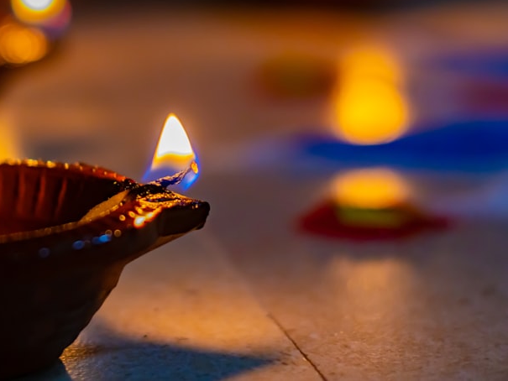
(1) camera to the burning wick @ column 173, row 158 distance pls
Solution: 32.5cm
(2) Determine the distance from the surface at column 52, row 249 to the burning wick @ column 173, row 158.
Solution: 3.6cm
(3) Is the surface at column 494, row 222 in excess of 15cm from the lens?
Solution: yes
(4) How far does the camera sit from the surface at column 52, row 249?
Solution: 30.3cm
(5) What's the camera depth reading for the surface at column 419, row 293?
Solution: 34.1cm
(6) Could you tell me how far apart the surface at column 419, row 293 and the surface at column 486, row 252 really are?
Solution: 2.3cm
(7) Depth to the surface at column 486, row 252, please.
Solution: 35.4cm
